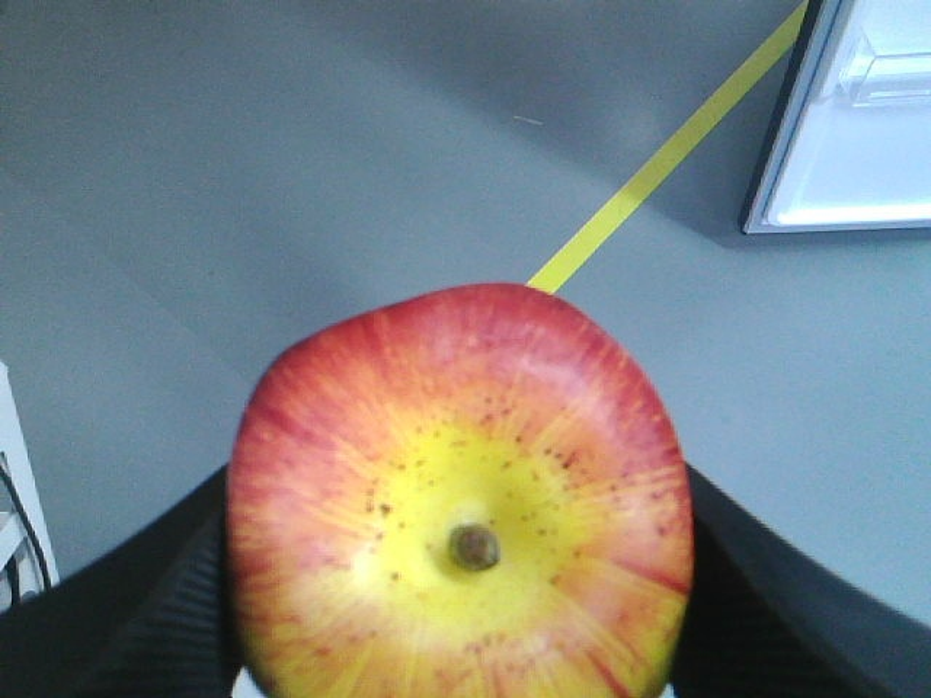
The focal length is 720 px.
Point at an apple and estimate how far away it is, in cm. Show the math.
Position in the image: (460, 505)
Edge pixels: (229, 490), (688, 490)
Apparent size = 688 - 229 = 459 px
Real size ≈ 6.3 cm
Depth = focal length × real size / apparent size = 720 × 6.3 / 459 = 9.9 cm
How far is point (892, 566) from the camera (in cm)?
103.2
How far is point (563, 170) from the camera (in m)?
1.509
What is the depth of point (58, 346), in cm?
143.1
